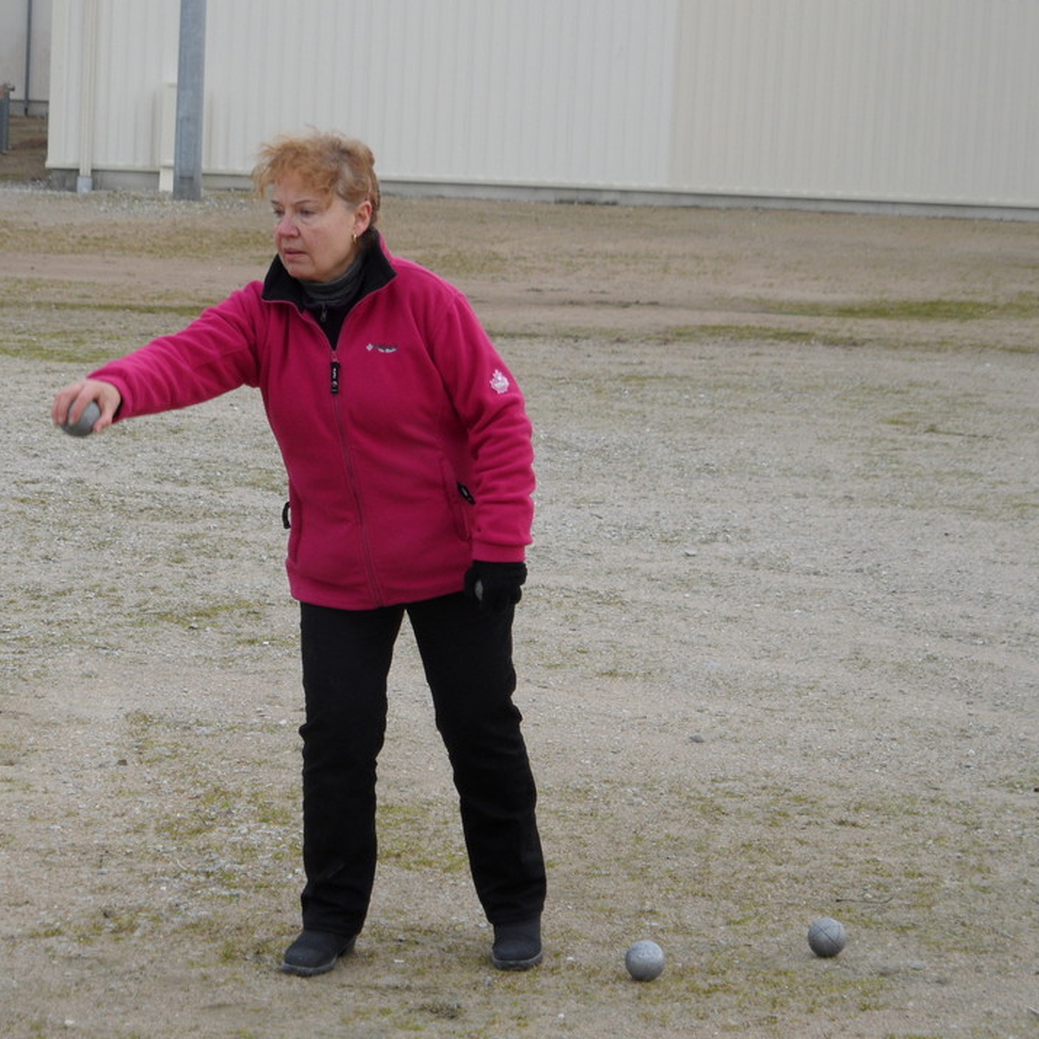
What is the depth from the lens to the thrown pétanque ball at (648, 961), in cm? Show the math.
Opposite edges: (645, 940), (645, 982)
True size across the view ≈ 7.8 cm
Size in pixels = 982 - 940 = 42 px
Focal length ≈ 4020 px
Depth = focal length * true size / size in pixels = 4020 * 7.8 / 42 = 746.6 cm
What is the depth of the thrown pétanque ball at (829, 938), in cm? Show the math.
Opposite edges: (806, 938), (847, 938)
True size across the view ≈ 7.8 cm
Size in pixels = 847 - 806 = 41 px
Depth = focal length * true size / size in pixels = 4020 * 7.8 / 41 = 764.8 cm
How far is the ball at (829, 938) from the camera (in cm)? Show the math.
Opposite edges: (806, 938), (847, 938)
True size across the view ≈ 7.8 cm
Size in pixels = 847 - 806 = 41 px
Depth = focal length * true size / size in pixels = 4020 * 7.8 / 41 = 764.8 cm
